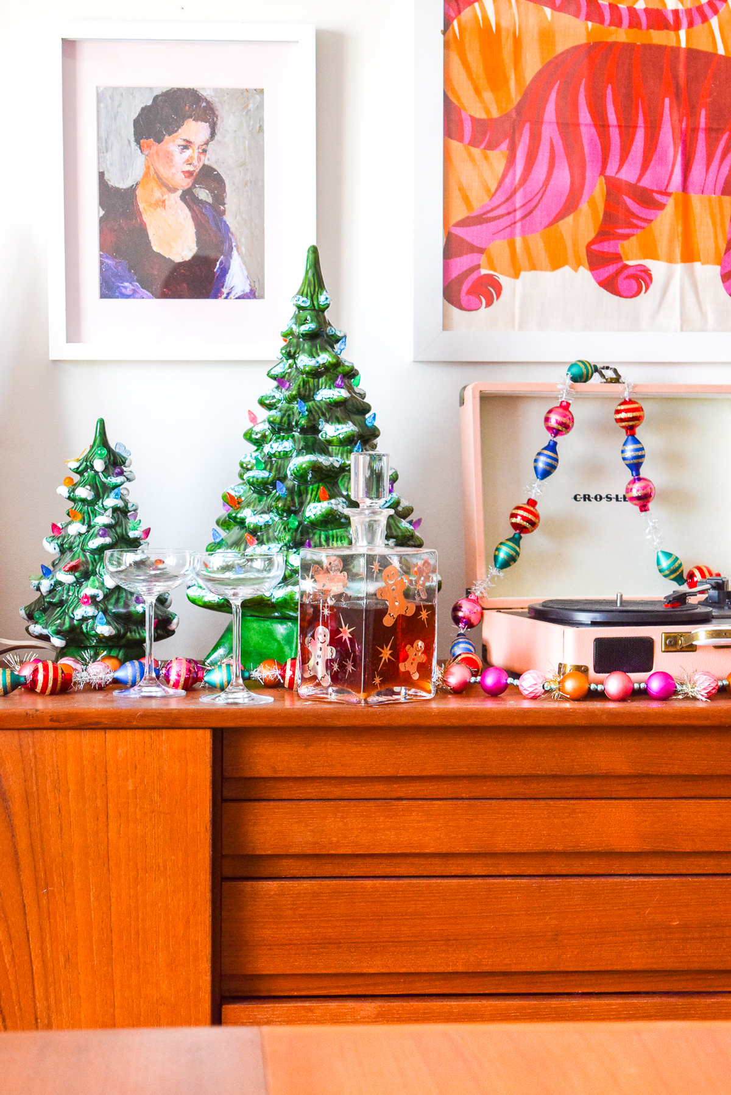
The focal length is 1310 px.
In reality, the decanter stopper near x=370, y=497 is 4 cm wide.
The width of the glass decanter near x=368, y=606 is 14 cm.
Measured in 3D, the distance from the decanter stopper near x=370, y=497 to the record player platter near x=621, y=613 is 29 cm.
